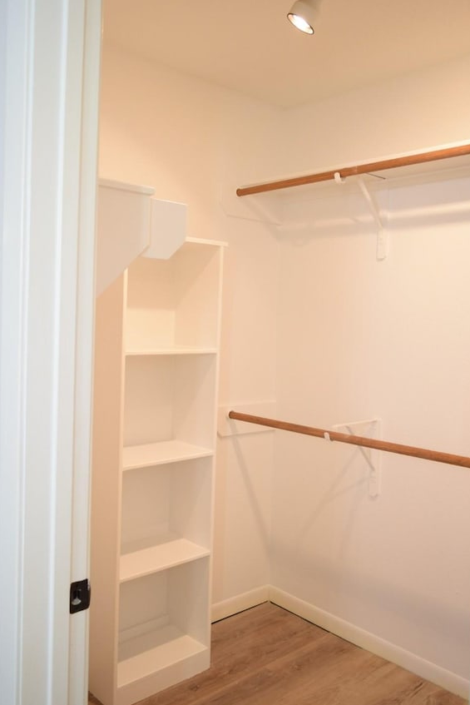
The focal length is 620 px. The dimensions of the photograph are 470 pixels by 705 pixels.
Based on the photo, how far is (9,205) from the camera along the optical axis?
105 cm

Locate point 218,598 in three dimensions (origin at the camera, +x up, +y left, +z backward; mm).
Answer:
(-1235, 83, -3145)

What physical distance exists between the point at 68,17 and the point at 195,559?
2255mm

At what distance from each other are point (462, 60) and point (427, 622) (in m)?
2.35

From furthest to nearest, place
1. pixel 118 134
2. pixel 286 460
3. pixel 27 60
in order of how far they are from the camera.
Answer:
pixel 286 460
pixel 118 134
pixel 27 60

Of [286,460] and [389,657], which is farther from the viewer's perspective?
[286,460]

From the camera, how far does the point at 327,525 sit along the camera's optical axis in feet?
10.1

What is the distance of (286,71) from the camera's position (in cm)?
275

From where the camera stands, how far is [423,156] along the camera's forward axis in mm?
2290

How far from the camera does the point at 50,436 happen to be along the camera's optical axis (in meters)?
1.07

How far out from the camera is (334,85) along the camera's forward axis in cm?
289

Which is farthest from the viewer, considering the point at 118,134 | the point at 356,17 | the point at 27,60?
the point at 118,134

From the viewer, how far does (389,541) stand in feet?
9.21

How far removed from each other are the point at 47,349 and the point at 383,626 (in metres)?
2.38

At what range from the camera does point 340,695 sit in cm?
252

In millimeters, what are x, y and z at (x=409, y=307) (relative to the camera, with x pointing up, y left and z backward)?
(197, -767, -2734)

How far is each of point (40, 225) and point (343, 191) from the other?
87.2 inches

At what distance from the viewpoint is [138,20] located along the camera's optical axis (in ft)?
7.56

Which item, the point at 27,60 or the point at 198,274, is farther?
the point at 198,274

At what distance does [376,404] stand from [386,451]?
13.3 inches

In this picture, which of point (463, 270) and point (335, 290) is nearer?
point (463, 270)

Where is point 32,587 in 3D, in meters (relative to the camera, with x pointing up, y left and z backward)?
(-0.40, 0.35, -1.07)

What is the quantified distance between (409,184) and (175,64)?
45.6 inches
